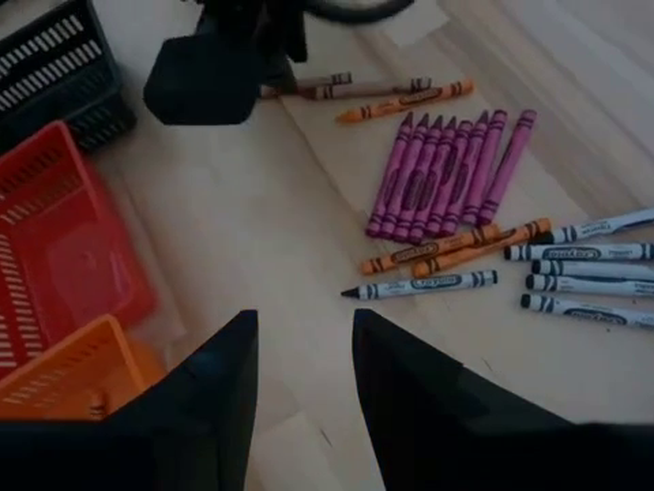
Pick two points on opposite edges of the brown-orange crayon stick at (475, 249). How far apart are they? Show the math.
True size ≈ 8.4 cm
Opposite edges: (412, 273), (549, 223)
Apparent size = √((549 − 412)² + (273 − 223)²) = 146 px
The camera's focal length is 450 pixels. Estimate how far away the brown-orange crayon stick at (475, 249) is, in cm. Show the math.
Depth = focal length × true size / apparent size = 450 × 8.4 / 146 = 25.9 cm
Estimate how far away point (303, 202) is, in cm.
30.8
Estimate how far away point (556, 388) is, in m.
0.24
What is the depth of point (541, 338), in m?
0.25
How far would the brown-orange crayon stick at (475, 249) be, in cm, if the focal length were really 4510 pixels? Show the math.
Depth = focal length × true size / apparent size = 4510 × 8.4 / 146 = 259.5 cm
